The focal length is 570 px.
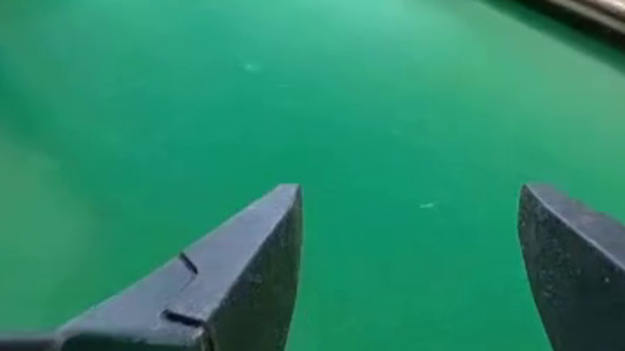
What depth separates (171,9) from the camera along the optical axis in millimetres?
486

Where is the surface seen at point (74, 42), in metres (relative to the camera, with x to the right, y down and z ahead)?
(-0.203, -0.115, 0.497)

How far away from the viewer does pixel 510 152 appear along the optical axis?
1.048 feet

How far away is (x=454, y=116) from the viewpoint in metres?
0.344

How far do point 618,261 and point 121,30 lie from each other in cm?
48.3

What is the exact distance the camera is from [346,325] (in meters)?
0.293

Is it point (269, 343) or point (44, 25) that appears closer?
point (269, 343)

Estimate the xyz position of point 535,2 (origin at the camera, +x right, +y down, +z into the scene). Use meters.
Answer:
(0.156, -0.121, 0.373)

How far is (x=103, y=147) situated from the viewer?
41.3 cm

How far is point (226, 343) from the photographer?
0.222 feet

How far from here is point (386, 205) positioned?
0.324m

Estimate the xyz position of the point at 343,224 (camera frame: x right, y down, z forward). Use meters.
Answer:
(0.018, 0.027, 0.325)

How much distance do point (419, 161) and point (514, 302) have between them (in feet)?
0.324

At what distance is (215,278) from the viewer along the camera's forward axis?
2.79 inches

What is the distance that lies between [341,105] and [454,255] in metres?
0.130

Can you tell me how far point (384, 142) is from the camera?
34.8cm

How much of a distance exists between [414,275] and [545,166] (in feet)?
0.317

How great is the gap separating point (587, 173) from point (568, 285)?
9.54 inches

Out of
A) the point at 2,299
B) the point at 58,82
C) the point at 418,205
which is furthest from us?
the point at 58,82

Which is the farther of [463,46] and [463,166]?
[463,46]

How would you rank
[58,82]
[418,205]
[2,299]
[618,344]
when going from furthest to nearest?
[58,82]
[2,299]
[418,205]
[618,344]

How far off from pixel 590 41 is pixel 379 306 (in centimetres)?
22.0

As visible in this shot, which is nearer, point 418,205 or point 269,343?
point 269,343
